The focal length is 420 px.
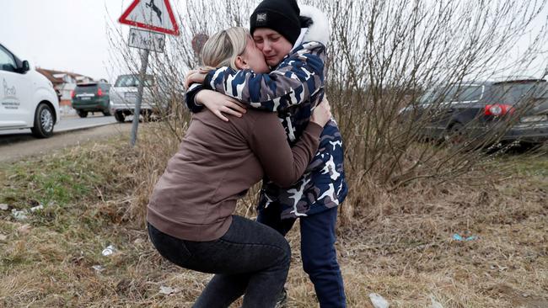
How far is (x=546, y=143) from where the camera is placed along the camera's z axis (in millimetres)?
4895

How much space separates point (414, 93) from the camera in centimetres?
441

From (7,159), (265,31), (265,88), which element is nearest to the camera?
(265,88)

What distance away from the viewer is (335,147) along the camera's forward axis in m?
1.82

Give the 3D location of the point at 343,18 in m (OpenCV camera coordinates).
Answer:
(0.68, -1.34, 4.12)

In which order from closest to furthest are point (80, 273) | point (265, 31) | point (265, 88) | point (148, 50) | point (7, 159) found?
1. point (265, 88)
2. point (265, 31)
3. point (80, 273)
4. point (148, 50)
5. point (7, 159)

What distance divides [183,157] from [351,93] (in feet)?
10.7

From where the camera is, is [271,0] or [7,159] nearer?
[271,0]

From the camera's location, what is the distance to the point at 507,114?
461cm

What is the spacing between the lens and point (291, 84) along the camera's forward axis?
1.45 m

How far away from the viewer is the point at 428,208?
4512 millimetres

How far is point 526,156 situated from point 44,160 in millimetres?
5839

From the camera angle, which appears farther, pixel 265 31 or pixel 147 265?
pixel 147 265

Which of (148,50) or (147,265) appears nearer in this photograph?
(147,265)

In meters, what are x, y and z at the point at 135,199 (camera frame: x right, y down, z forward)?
(-1.36, 0.45, 4.10)

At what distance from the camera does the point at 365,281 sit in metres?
2.75

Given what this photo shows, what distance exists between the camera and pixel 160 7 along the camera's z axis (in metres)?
4.41

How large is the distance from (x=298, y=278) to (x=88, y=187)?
2812 millimetres

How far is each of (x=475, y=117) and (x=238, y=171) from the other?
4027mm

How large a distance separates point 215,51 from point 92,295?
6.18 ft

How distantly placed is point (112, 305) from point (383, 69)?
3.25 m

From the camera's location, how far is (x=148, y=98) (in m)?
4.80

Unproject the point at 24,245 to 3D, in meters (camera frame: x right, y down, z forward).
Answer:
(-1.84, 0.67, 3.09)
